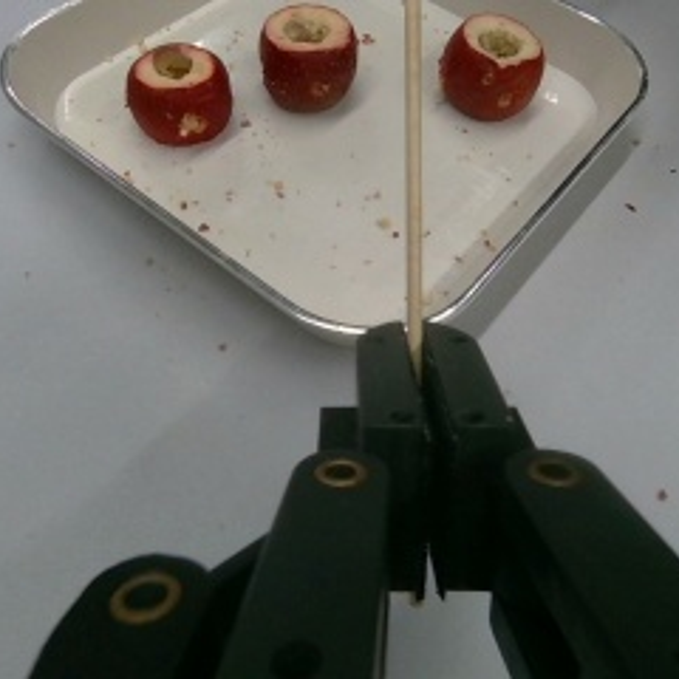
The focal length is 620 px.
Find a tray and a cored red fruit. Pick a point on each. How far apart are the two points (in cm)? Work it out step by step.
Tray: at (278, 196), depth ≈ 17.1 cm
Cored red fruit: at (179, 83), depth ≈ 16.5 cm
Difference in the image plane ≈ 3.9 cm
Depth difference = 17.1 - 16.5 = 0.6 cm
Straight-line distance = sqrt(difference in the image plane^2 + depth difference^2) = sqrt(3.9^2 + 0.6^2) = 3.9 cm
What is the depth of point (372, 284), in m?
0.16
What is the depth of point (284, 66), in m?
0.17
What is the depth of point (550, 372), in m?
0.15
